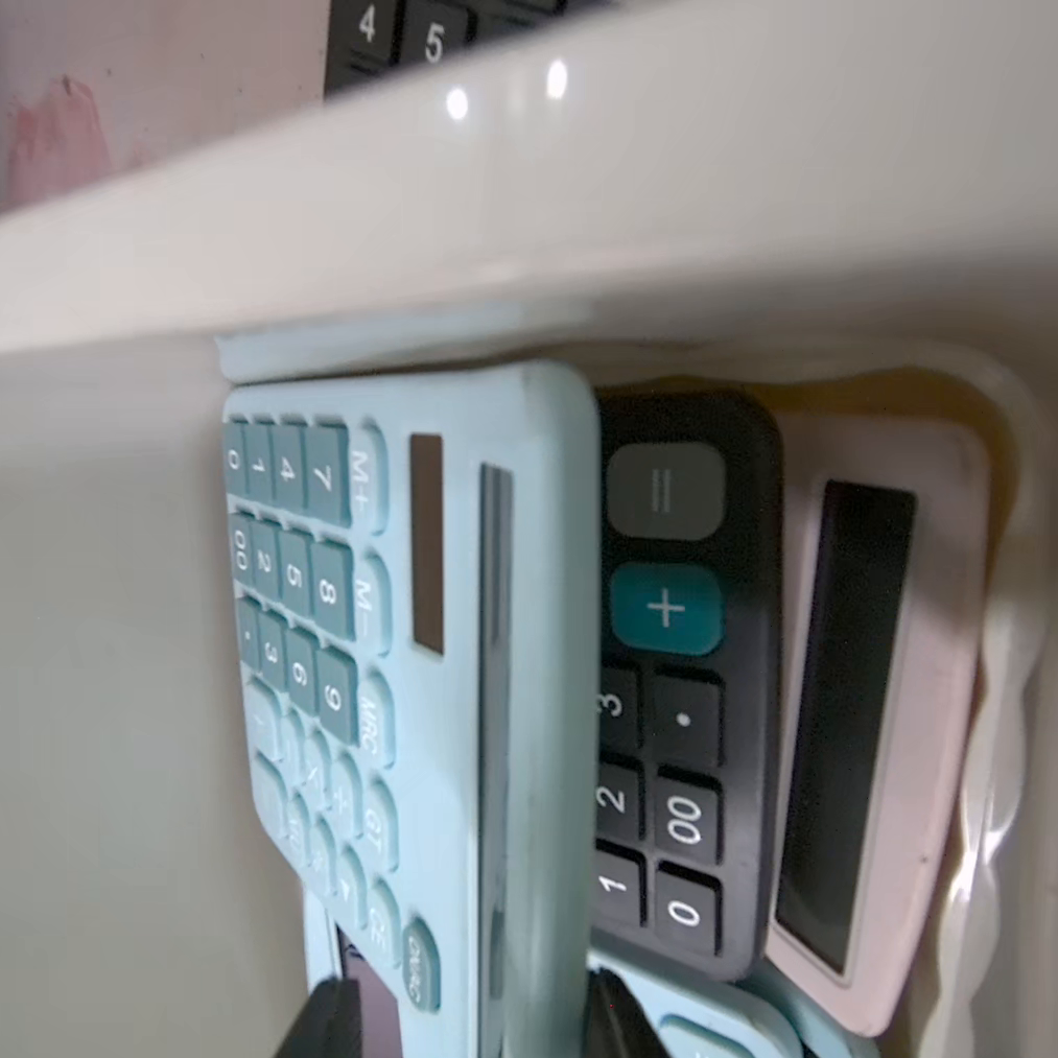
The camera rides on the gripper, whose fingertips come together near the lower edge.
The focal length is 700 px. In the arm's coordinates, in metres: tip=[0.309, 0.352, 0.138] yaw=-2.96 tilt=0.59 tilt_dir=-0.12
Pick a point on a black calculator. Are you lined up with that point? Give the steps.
Black calculator: at (682, 696)
Going straight down, the gripper lands at: (647, 770)
Error right in the picture ≈ 0.006 m
Error up in the picture ≈ 0.018 m
Picture right, in the arm's axes = (cos(yaw), sin(yaw)) = (cos(-2.96), sin(-2.96)) = (-0.984, -0.181)
Picture up, in the arm's axes = (-sin(yaw), cos(yaw)) = (0.181, -0.984)
Move = error right × picture right + error up × picture up = 0.006 × (-0.984, -0.181) + 0.018 × (0.181, -0.984) = (-0.003, -0.019) m
Goal = tip + move = (0.309, 0.352) + (-0.003, -0.019) = (0.306, 0.333) m
Length of the move = √((-0.003)² + (-0.019)²) = 0.019 m
Lined up (within 0.02 m)? 0.019 < 0.02, so yes
